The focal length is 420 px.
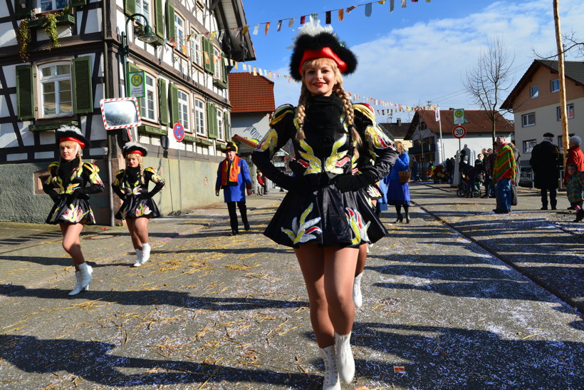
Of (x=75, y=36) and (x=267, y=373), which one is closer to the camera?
(x=267, y=373)

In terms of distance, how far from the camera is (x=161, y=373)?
262 cm

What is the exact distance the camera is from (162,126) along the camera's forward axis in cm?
1458

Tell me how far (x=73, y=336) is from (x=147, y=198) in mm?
2902

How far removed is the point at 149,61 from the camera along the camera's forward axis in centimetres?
1366

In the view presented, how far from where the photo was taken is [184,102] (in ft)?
54.9

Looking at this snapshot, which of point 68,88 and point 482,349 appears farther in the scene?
point 68,88

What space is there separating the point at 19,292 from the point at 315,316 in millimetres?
4260

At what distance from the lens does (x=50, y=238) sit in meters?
9.55

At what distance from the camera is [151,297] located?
439 cm

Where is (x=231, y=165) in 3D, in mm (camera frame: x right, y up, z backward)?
(-1293, 635, -8969)

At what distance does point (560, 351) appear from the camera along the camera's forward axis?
2723 mm

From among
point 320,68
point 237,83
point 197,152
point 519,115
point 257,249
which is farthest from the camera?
point 519,115

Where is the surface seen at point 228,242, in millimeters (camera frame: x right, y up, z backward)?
(-1184, -886, -7844)

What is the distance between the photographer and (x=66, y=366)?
9.23ft

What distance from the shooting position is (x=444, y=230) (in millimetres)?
8133

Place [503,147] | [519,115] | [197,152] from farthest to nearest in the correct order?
[519,115], [197,152], [503,147]

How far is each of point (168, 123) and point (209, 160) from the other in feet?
14.0

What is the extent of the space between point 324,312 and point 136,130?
458 inches

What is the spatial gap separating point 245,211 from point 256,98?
78.7 feet

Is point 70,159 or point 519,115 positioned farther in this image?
point 519,115

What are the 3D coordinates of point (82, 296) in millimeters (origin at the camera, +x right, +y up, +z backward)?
(-2280, -1111, -4605)

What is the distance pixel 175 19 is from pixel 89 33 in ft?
16.2
